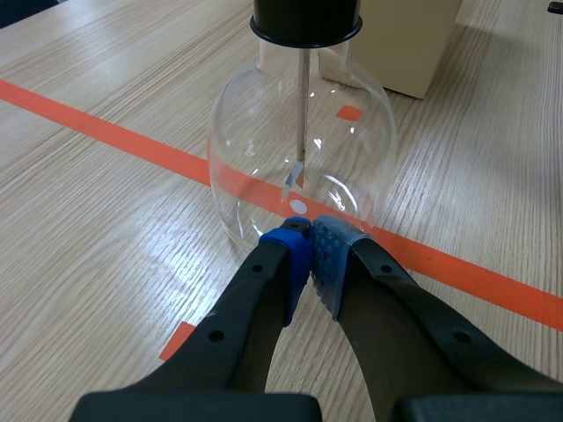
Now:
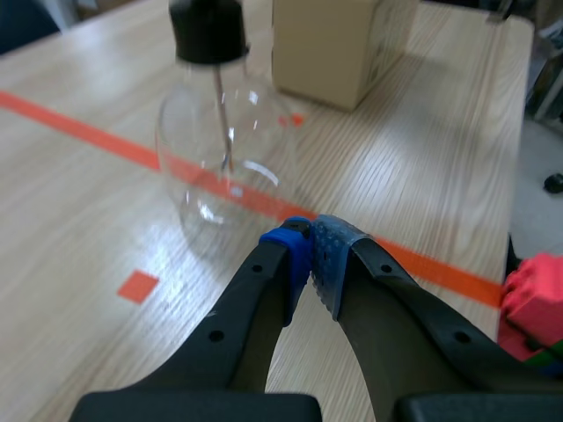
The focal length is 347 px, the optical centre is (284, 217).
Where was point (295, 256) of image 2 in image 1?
on the gripper
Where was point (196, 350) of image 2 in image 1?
on the gripper
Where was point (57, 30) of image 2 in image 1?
[56, 4]
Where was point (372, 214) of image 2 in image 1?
[473, 237]
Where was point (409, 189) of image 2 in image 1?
[512, 201]
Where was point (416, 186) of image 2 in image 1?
[520, 198]
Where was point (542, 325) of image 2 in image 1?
out of view
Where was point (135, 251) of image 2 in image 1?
[176, 292]
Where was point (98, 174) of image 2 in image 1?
[118, 184]
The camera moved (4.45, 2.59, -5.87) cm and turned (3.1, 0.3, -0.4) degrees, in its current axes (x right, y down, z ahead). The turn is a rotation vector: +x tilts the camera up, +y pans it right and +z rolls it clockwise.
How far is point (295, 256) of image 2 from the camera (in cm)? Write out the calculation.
In image 1: it moves with the camera, so can't triangulate
Estimated depth ≈ 11.2 cm
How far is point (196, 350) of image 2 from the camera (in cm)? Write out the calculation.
In image 1: it moves with the camera, so can't triangulate
Estimated depth ≈ 6.7 cm
